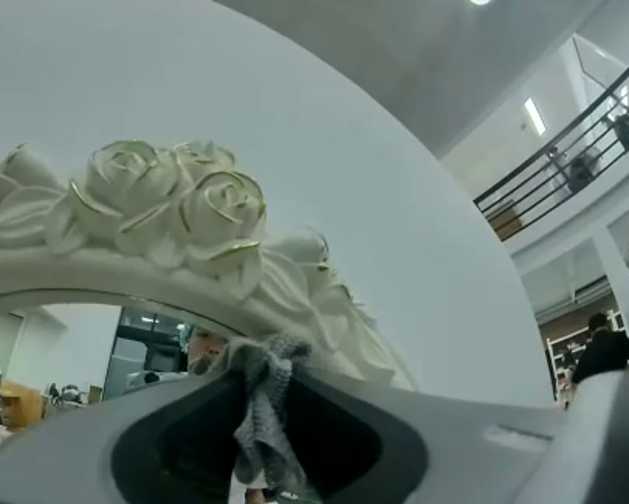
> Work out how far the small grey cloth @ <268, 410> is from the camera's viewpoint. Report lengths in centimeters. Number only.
9.3
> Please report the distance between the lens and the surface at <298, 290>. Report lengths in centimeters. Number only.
12.4
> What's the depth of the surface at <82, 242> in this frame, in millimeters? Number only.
71
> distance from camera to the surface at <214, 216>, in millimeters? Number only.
103
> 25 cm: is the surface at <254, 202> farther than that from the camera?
No
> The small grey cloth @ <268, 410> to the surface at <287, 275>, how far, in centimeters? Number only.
6.7
